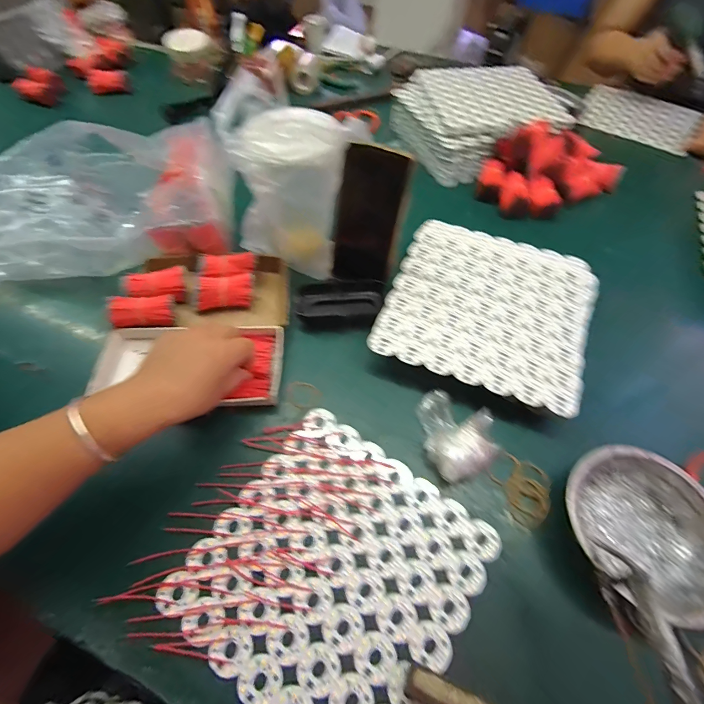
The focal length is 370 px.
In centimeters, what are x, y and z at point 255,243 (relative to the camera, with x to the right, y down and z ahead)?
(-13.3, -14.8, 50.2)

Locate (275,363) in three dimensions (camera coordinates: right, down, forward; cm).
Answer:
(-8.3, 1.3, 39.8)

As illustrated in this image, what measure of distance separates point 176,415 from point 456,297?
0.321m

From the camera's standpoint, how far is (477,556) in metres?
0.320

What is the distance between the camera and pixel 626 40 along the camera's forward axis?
0.718m

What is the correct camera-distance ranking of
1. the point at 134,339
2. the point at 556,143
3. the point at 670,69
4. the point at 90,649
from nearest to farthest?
the point at 90,649 < the point at 134,339 < the point at 556,143 < the point at 670,69

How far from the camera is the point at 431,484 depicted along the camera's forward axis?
35.3 cm

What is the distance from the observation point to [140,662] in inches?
10.91

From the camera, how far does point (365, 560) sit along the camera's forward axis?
317 millimetres

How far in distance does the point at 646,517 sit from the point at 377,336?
0.983ft

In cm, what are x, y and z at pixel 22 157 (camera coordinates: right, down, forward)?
(-52.3, -31.0, 58.4)

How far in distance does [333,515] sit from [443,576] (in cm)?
10.6

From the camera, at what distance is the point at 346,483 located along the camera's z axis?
35.0cm

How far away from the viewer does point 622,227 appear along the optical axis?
0.584m

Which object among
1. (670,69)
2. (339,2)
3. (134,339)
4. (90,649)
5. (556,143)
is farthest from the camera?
(339,2)

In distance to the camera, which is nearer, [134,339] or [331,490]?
[331,490]

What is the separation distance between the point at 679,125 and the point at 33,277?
3.745 feet

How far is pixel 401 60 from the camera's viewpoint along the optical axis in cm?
83.7

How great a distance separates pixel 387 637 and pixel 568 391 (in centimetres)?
27.6

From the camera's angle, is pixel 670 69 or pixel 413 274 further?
pixel 670 69

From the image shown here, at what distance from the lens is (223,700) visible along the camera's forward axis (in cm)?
26.5

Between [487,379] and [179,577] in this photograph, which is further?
[487,379]

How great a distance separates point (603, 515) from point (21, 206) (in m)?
0.765
